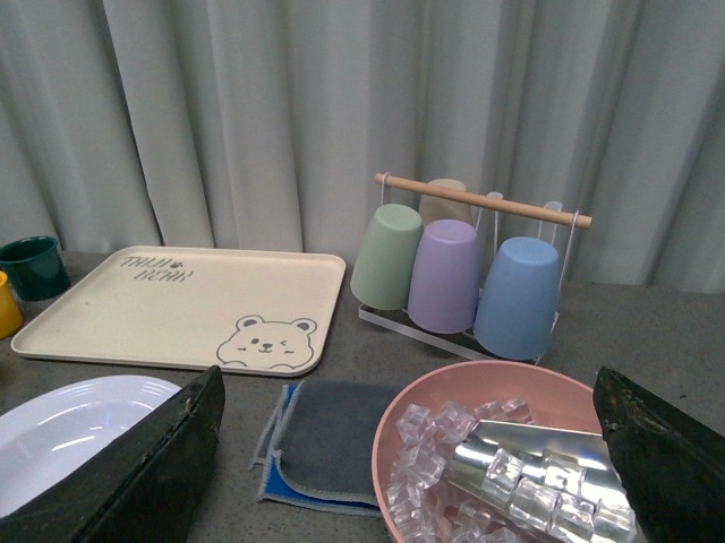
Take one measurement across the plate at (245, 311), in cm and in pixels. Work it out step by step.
Actual span ≈ 38.1 cm
Edge pixels: (57, 300), (331, 316)
Span in pixels = sqrt((331 - 57)^2 + (316 - 300)^2) = 274 px
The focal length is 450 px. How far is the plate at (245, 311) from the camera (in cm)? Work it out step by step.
Distance = focal length * actual span / span in pixels = 450 * 38.1 / 274 = 62.6 cm
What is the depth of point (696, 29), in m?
0.518
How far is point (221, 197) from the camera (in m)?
0.696
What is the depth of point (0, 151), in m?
0.669
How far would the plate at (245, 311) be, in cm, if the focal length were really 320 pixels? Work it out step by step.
Distance = focal length * actual span / span in pixels = 320 * 38.1 / 274 = 44.5 cm
